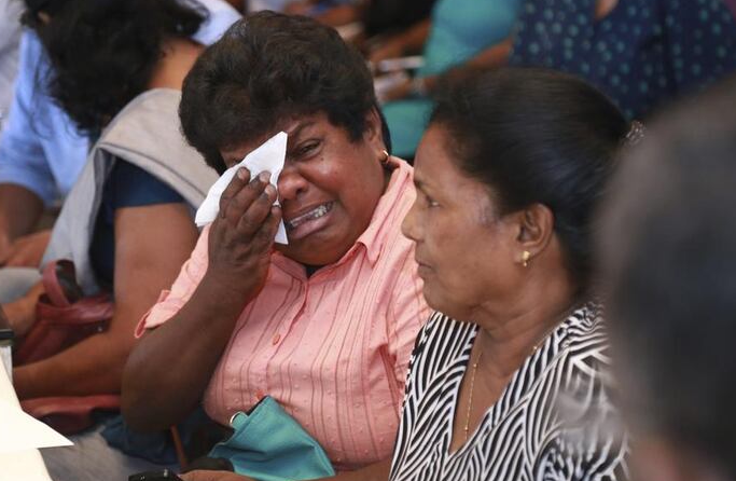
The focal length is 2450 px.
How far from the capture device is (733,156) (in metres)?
1.26

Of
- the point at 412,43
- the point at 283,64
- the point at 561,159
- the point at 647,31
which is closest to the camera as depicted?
the point at 561,159

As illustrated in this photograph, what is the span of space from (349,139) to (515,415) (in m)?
1.19

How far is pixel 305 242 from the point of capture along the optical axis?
3.90 metres

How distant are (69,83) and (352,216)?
1456 mm

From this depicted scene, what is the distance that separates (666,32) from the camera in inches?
235

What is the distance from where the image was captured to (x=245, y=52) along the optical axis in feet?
12.6

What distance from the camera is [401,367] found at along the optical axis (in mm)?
3682

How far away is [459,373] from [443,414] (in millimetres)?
70

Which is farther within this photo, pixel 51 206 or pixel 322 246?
pixel 51 206

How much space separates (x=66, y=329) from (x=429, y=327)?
5.21ft

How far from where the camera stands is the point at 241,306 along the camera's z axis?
3948 millimetres

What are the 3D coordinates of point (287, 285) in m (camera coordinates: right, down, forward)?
(-0.13, 0.07, 4.05)

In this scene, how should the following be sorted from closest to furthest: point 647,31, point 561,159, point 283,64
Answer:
point 561,159, point 283,64, point 647,31

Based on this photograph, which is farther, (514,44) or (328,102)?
(514,44)

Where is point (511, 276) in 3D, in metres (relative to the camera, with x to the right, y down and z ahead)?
(0.17, 0.04, 2.94)

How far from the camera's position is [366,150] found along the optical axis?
3.95 meters

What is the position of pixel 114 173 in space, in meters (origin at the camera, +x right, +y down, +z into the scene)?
(-0.47, -0.13, 4.57)

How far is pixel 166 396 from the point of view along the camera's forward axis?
4.13 meters

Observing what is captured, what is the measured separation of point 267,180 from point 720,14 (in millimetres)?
2307

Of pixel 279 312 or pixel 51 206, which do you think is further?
pixel 51 206

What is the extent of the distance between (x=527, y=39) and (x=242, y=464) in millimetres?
2812

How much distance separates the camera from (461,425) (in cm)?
312
